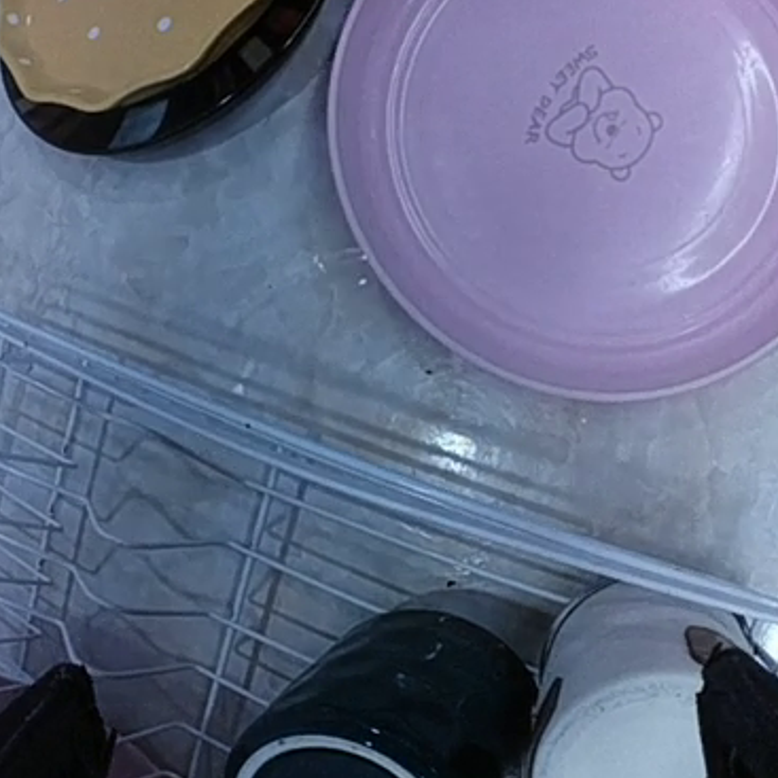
Which one, the pink plate near (600, 119) or the dish rack near (26, 503), is farther from the gripper's fingertips?
the dish rack
Is the gripper to the left or right of the black plate near (177, 111) in the image?
right
Considering only the image's vertical axis, to reach the dish rack near (26, 503), which way does the black plate near (177, 111) need to move?
down
Is 480 mm of forward travel too little to carry the fingertips to the point where they line up with the black plate near (177, 111)?
no
